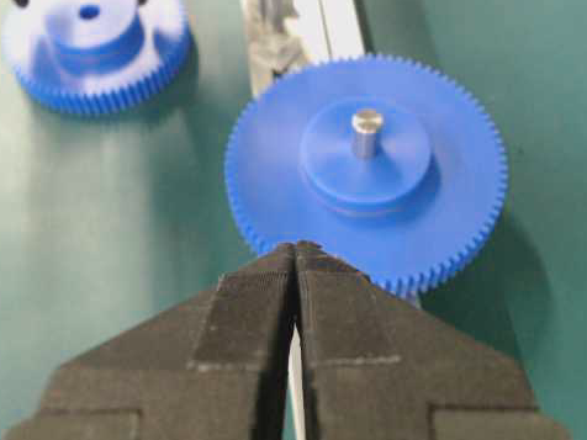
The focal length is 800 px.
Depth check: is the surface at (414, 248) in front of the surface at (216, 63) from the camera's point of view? yes
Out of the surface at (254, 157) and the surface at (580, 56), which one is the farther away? surface at (580, 56)
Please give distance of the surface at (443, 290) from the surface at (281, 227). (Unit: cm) 8.9
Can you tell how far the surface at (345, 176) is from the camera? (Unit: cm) 32.7
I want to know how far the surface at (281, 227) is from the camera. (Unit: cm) 32.7
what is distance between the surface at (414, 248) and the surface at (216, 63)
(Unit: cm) 17.3
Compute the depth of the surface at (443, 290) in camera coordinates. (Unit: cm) 36.7
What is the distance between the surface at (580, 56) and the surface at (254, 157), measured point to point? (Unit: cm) 20.7
